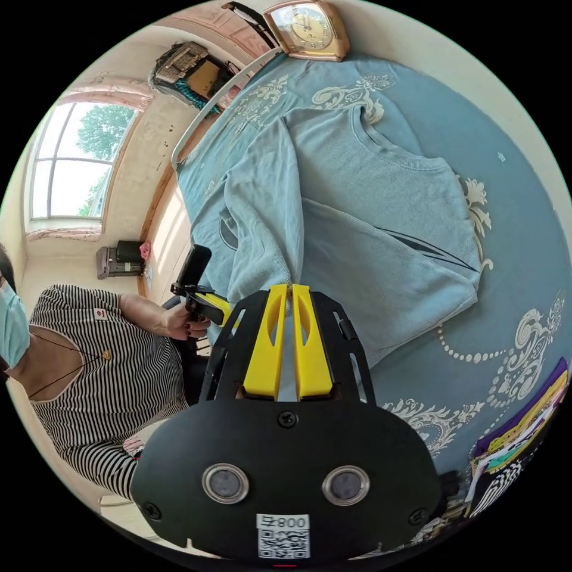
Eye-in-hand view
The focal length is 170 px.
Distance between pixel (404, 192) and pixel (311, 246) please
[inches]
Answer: I get 8.9 inches.
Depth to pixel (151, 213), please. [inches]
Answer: It's about 100.4 inches away.
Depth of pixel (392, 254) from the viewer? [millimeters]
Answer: Depth: 267 millimeters.
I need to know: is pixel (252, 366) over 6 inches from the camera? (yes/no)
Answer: No
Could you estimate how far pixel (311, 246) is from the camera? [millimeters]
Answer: The depth is 351 millimeters.
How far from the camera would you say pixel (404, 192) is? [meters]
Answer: That's 0.242 meters.
